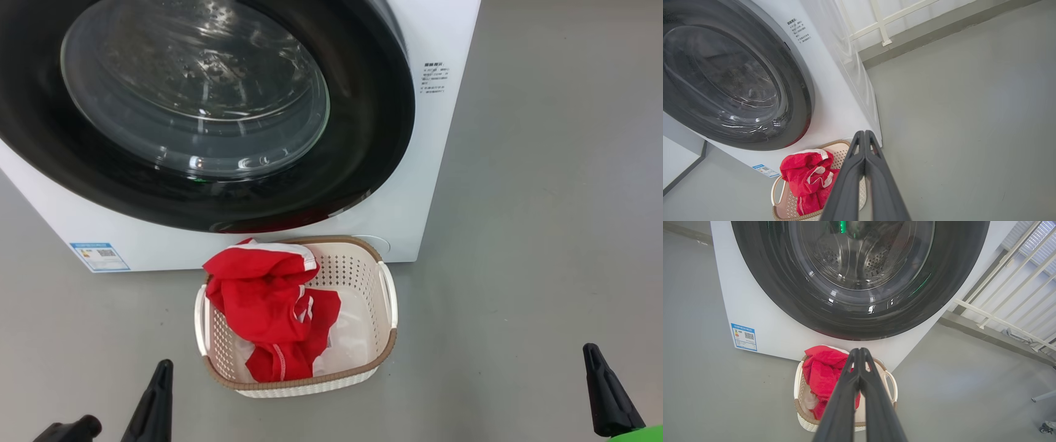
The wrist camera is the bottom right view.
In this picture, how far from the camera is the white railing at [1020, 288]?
Around 116.1 centimetres.

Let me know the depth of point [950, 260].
Around 30.8 centimetres.

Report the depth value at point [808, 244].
Around 33.5 centimetres.

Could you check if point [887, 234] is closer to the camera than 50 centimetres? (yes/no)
Yes.

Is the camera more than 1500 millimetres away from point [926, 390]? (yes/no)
No.

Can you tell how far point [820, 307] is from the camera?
Around 37.3 centimetres.

